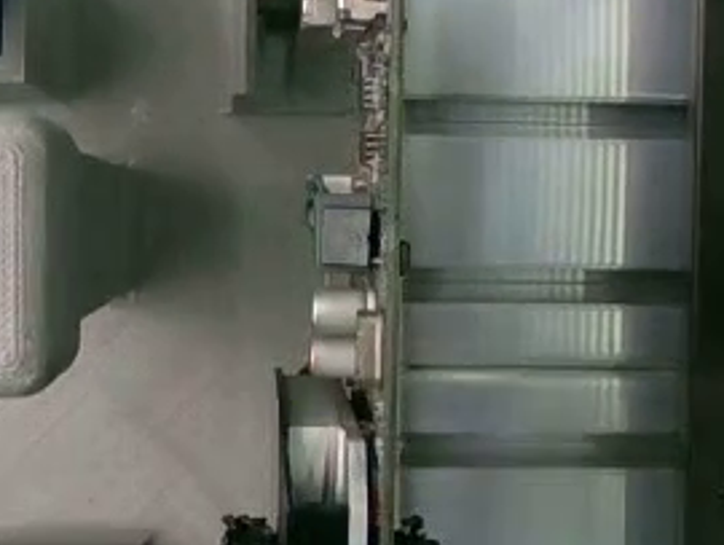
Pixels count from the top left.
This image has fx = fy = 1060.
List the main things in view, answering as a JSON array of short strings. ["circuit board seen edge-on", "two pale cylindrical components", "dark grey box-shaped component", "ribbed metallic panel", "rounded grey object", "grey surface"]
Let me know the depth of pixel (663, 481). 0.260 m.
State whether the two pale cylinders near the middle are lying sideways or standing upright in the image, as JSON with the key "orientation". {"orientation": "sideways"}
does the camera sit more than 0.5 m from the point at (175, 444)
(Y/N) N.
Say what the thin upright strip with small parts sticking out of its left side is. It looks like a circuit board seen edge-on.
depth from camera for pixel (610, 334) 0.258 m.
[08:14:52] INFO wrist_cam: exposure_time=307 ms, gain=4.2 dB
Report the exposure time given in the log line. 307 ms
